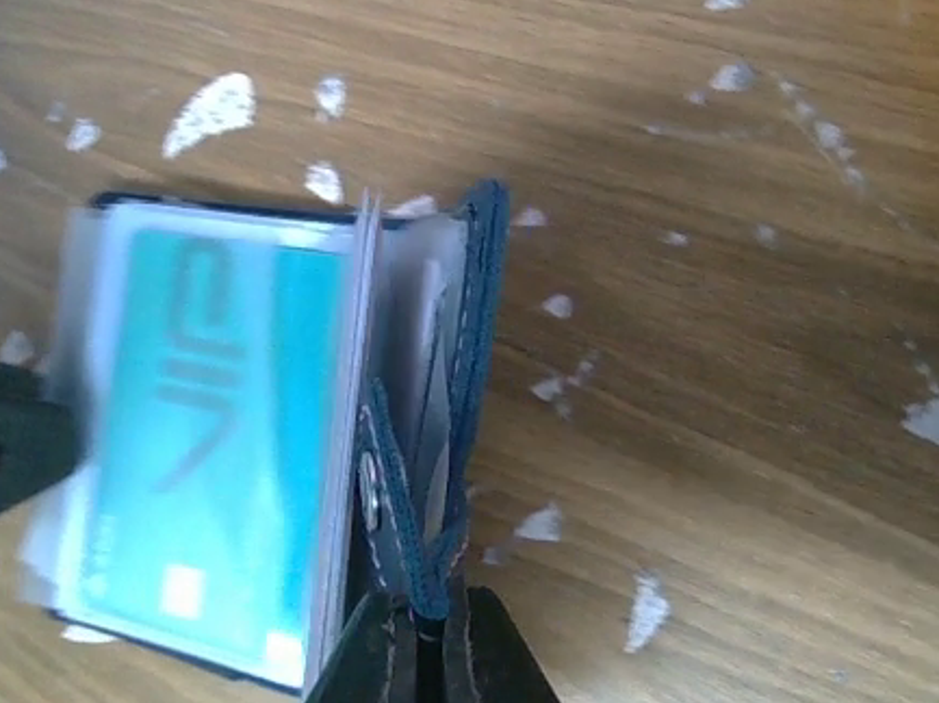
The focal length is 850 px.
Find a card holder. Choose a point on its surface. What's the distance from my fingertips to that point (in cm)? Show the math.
Where the fingertips would meet: pixel (430, 638), depth ≈ 9.6 cm
Card holder: pixel (272, 369), depth ≈ 17.3 cm
Forward = object depth - fingertip depth = 17.3 - 9.6 = 7.7 cm
Right of the fingertips ≈ -3.2 cm
Down from the fingertips ≈ -2.8 cm
Total distance = sqrt(forward^2 + right^2 + down^2) = sqrt(7.7^2 + (-3.2)^2 + (-2.8)^2) = 8.8 cm
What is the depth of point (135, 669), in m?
0.201
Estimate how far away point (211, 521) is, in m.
0.179
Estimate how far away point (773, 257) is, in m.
0.147
